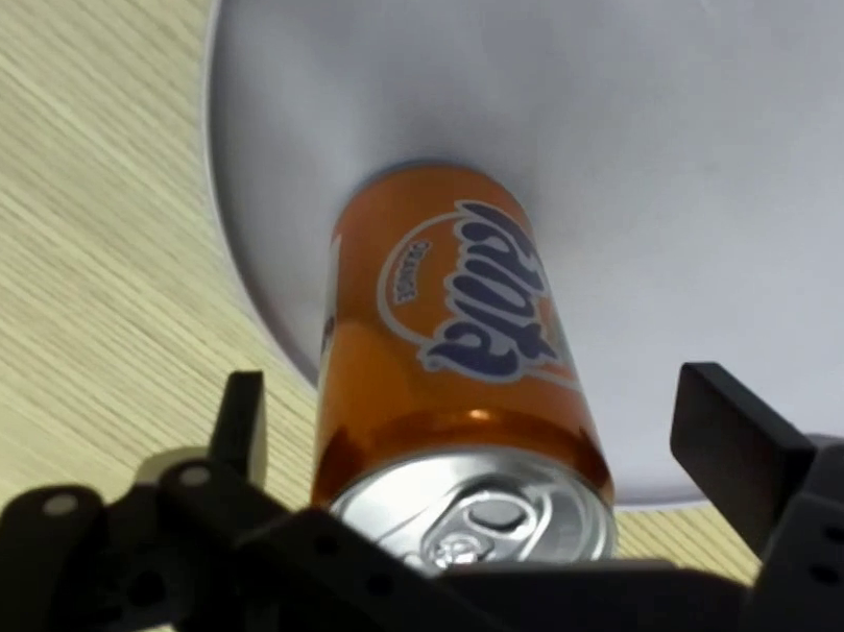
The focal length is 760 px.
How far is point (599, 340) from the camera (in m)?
0.238
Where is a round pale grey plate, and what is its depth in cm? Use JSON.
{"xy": [717, 99], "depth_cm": 19.3}
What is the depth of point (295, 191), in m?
0.206
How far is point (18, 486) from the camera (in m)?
0.290
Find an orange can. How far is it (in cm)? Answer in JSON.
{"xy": [461, 469], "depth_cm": 12.8}
